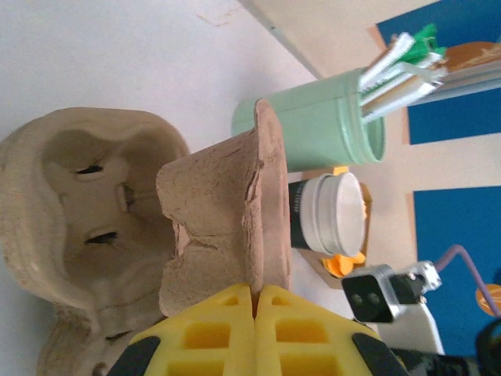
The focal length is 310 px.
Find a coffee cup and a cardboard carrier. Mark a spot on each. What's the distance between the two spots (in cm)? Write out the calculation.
Coffee cup: at (327, 212), depth ~ 29.1 cm
Cardboard carrier: at (223, 207), depth ~ 11.5 cm
Gap across the image ~ 8.4 cm
Depth gap = 29.1 - 11.5 = 17.6 cm
Distance = sqrt(gap across the image**2 + depth gap**2) = sqrt(8.4**2 + 17.6**2) = 19.5 cm
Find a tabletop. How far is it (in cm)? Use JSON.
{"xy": [118, 56], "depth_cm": 26.0}
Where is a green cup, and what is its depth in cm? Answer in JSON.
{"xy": [317, 125], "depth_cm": 31.6}
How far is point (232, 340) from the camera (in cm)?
6.3
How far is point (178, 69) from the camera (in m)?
0.32
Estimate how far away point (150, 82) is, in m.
0.28
